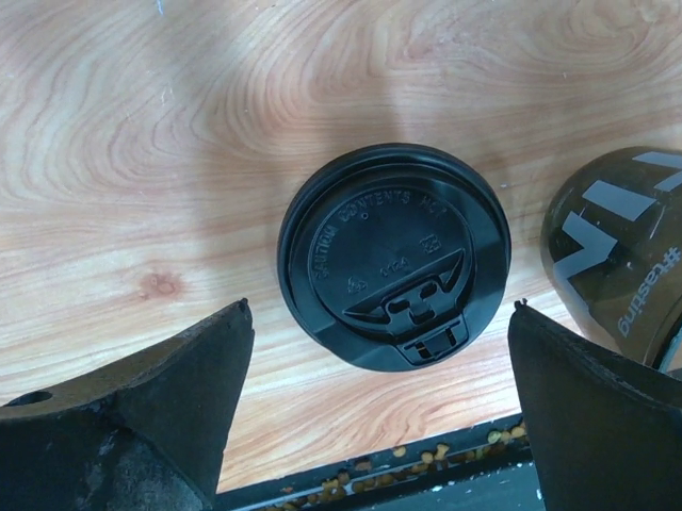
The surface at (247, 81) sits 15.3 centimeters from the camera.
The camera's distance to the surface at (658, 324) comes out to 10.1 centimeters.
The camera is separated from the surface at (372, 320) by 16.7 centimeters.
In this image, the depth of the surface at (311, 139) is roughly 16.1 centimeters.
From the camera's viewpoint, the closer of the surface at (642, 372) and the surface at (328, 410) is the surface at (642, 372).
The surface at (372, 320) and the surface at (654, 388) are 9.9 centimeters apart.
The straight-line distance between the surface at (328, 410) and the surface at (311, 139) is 12.3 centimeters.
